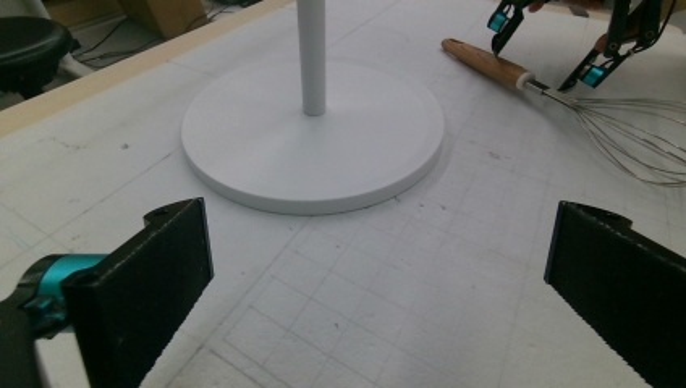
the spot at (254, 325) camera distance (centimeters)	17
the whisk at (500, 68) camera distance (centimeters)	33
the spot at (426, 277) camera distance (centimeters)	19
the spot at (348, 115) camera distance (centimeters)	28
the spot at (457, 63) camera distance (centimeters)	38
the spot at (486, 202) camera distance (centimeters)	23
